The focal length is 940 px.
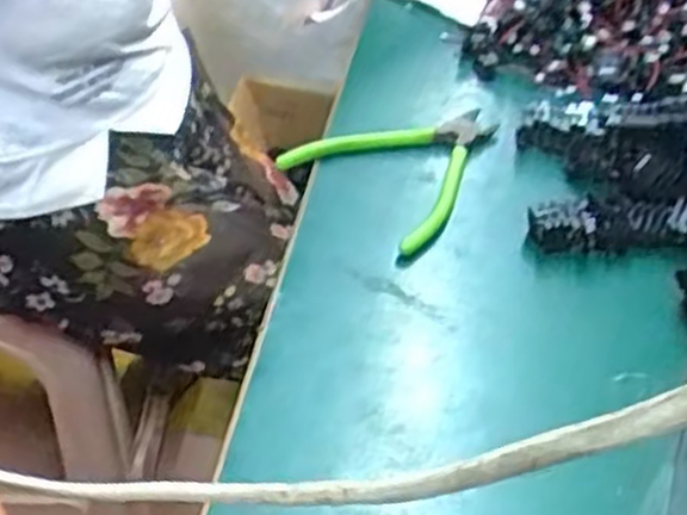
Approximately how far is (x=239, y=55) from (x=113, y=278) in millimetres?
840

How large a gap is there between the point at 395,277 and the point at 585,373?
113mm

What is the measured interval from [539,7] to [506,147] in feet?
0.39

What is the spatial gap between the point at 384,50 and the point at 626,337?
30.8 cm

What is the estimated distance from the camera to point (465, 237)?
0.54 m

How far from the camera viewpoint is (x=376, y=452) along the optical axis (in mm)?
433

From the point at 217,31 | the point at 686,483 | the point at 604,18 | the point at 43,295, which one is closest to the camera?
the point at 686,483

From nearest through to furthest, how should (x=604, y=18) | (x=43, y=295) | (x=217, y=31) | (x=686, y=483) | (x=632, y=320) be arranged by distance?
(x=686, y=483), (x=632, y=320), (x=604, y=18), (x=43, y=295), (x=217, y=31)

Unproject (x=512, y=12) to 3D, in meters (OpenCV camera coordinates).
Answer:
(0.118, -0.172, 0.666)

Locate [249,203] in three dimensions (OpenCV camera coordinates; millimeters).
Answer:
(-92, -53, 923)

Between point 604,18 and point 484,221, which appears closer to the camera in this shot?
point 484,221

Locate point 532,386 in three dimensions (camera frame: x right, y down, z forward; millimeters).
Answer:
(92, 63, 464)

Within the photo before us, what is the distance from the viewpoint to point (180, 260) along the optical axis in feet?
2.88

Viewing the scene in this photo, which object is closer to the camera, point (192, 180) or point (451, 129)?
point (451, 129)

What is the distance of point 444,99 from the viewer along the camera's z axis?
0.65m

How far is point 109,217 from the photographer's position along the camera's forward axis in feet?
2.71

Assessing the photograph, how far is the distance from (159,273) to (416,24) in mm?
318

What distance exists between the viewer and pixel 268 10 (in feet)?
4.97

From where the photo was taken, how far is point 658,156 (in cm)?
53.1

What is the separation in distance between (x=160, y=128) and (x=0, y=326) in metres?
0.26

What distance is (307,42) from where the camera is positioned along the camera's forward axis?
1.52 metres

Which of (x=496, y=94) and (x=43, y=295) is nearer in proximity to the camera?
(x=496, y=94)

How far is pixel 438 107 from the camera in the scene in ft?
2.09
